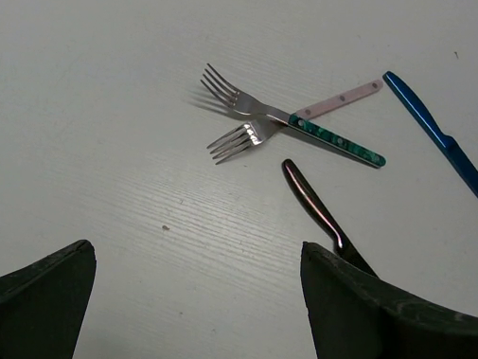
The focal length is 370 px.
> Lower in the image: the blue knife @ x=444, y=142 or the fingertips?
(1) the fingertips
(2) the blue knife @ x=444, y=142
1
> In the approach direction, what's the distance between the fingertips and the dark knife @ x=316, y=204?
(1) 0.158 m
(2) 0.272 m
1
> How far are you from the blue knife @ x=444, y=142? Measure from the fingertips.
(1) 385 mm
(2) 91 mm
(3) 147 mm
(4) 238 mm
1
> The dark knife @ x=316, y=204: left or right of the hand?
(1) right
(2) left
1
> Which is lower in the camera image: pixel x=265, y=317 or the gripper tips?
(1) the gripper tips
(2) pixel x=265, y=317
2
